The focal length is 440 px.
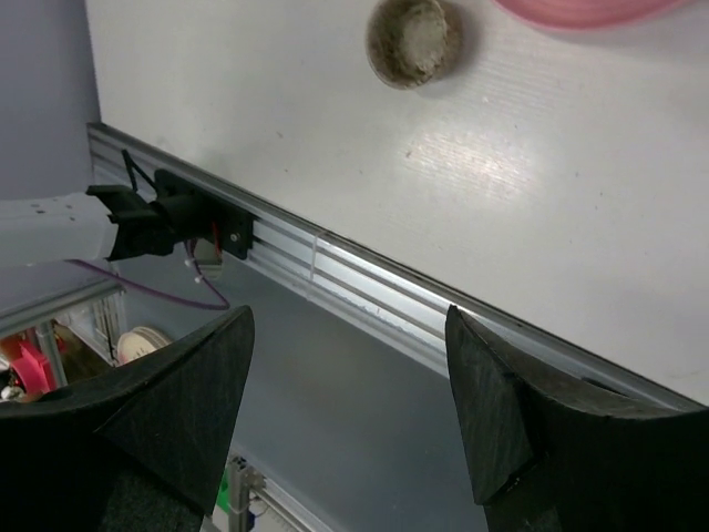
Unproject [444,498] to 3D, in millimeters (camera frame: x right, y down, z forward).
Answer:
(100, 286, 528)

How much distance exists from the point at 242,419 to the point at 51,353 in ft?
2.799

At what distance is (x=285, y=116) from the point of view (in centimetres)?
47.6

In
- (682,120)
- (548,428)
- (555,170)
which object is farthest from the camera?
(555,170)

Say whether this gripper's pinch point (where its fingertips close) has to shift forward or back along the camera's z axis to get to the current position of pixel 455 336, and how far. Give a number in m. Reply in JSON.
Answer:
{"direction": "back", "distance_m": 0.018}

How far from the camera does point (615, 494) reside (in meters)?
0.054

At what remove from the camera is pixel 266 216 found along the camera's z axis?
54.3cm

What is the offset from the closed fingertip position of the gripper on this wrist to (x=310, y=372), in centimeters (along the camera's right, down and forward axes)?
(-6.6, 13.1, 44.8)

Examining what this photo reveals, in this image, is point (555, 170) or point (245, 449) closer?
point (555, 170)

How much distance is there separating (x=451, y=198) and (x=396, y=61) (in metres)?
0.128

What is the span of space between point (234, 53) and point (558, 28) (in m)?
0.351

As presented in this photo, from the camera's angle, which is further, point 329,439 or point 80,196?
point 329,439

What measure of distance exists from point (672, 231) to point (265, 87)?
0.408 metres

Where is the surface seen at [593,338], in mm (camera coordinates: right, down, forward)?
(195, 63, 366)

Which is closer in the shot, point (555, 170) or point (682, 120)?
point (682, 120)

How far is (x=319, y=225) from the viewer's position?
0.503 metres

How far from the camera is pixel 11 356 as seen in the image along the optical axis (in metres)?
1.257

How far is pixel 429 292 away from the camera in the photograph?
442mm

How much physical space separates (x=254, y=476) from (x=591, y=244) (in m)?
0.721

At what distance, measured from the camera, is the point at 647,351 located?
34.4 cm

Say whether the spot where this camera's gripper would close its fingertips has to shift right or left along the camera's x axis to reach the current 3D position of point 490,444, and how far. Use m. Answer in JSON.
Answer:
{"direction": "right", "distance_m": 0.033}

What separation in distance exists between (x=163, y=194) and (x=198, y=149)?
0.334 ft

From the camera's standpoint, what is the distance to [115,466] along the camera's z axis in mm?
68

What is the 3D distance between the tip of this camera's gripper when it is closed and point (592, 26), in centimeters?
26.6

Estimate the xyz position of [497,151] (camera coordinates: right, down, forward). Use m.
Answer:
(0.112, -0.093, 0.359)

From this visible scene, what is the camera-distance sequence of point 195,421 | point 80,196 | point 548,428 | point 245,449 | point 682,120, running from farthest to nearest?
point 245,449
point 80,196
point 682,120
point 195,421
point 548,428

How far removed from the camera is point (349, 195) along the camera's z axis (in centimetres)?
46.3
